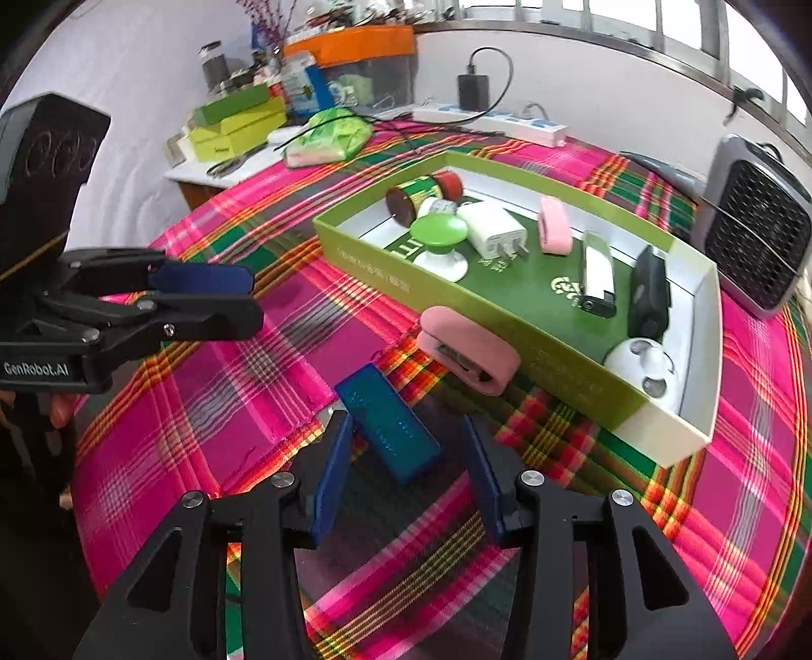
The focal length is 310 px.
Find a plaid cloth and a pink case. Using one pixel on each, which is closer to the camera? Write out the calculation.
Plaid cloth: pixel (407, 576), depth ≈ 9.4 cm
Pink case: pixel (446, 326), depth ≈ 13.4 cm
Compare the depths: 9.4 < 13.4
Closer to the camera: plaid cloth
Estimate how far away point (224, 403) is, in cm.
14.8
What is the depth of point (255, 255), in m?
0.23
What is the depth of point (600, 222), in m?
0.18
